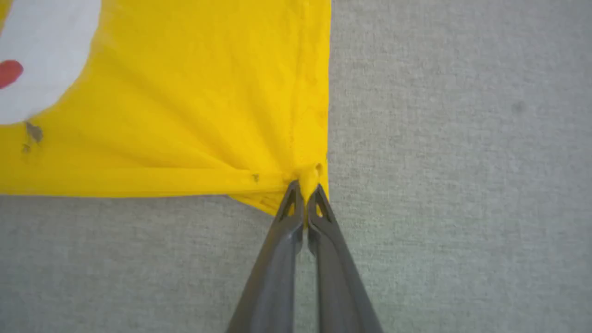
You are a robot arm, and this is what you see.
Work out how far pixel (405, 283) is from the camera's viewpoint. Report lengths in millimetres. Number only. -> 104
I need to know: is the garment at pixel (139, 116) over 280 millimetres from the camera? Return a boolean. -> False
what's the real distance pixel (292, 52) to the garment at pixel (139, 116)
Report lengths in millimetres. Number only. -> 89
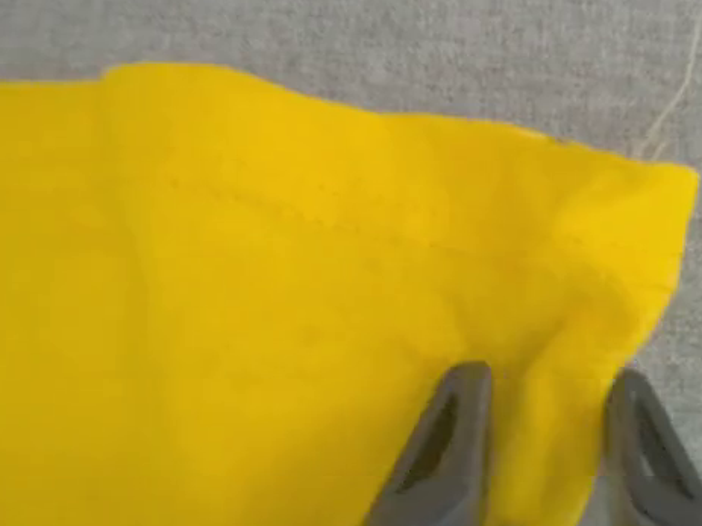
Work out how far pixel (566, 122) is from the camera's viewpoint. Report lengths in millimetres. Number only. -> 124
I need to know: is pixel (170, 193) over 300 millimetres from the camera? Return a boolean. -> False
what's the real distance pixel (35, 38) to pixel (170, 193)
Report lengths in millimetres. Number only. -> 43
